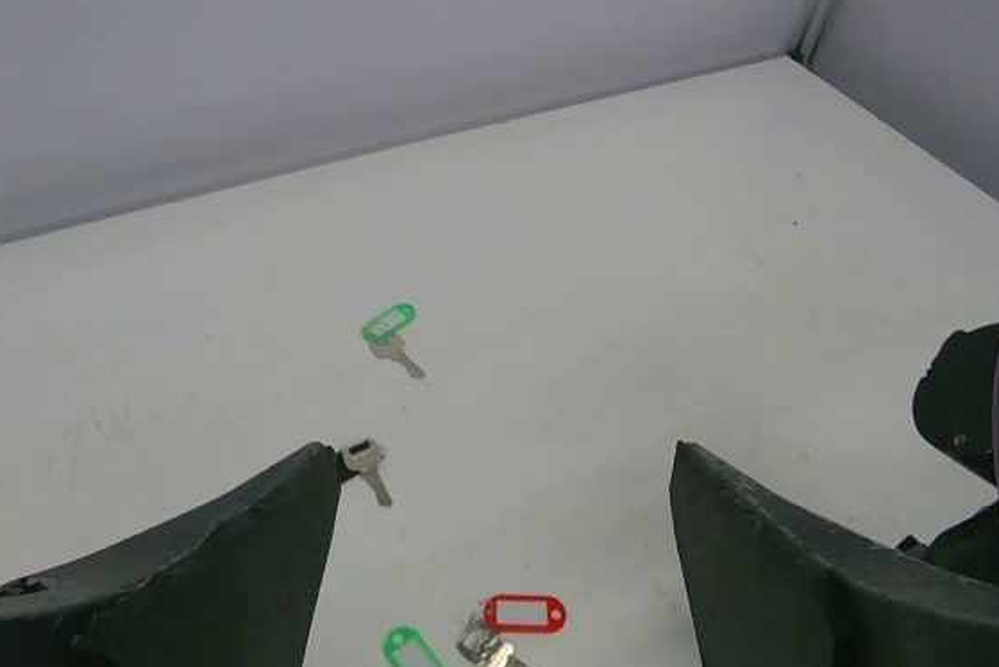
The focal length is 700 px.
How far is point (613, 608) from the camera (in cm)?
42.2
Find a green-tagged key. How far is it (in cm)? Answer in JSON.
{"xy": [411, 658], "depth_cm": 39.7}
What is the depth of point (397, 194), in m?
0.66
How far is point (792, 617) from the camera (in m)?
0.09
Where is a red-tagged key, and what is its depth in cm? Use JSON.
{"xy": [524, 614], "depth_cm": 41.5}
